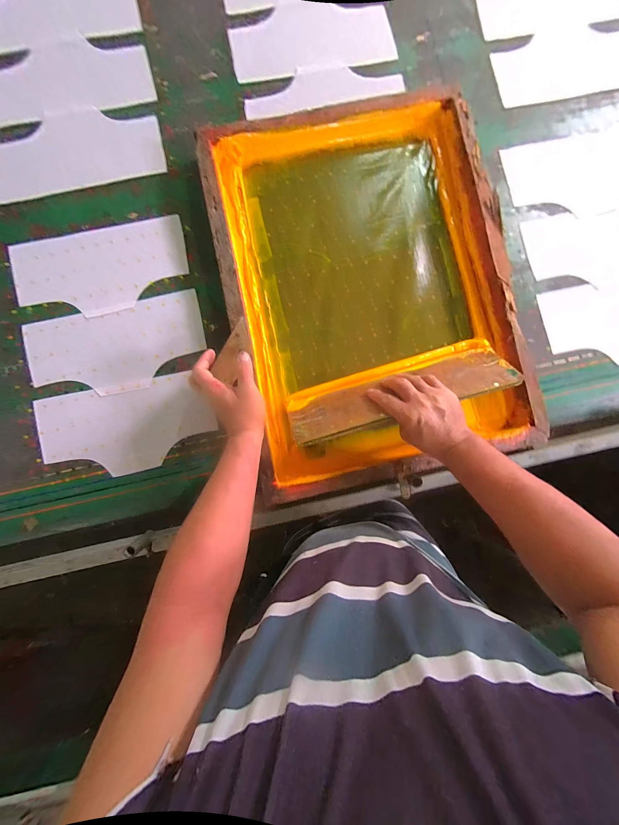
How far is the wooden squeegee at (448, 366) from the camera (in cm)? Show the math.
Edge pixels: (288, 422), (504, 359)
Actual span ≈ 38.5 cm
Span in pixels = √((504 − 288)² + (422 − 359)²) = 225 px
Focal length ≈ 270 px
Depth = focal length × actual span / span in pixels = 270 × 38.5 / 225 = 46.2 cm
